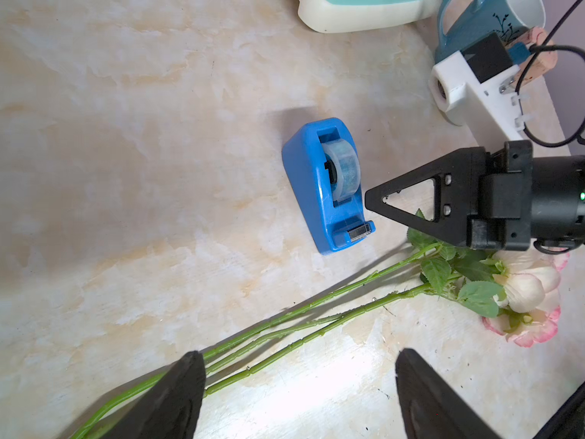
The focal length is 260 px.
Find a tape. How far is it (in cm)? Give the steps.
Pixel: (339, 151)
Edges: (337, 140), (349, 197)
Size in pixels = sqrt((349 - 337)^2 + (197 - 140)^2) = 58 px
Physical size: about 4.9 cm
Depth = focal length * physical size / size in pixels = 260 * 4.9 / 58 = 22.0 cm
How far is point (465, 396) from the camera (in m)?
0.307
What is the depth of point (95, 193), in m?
0.204
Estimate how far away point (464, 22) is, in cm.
33.6
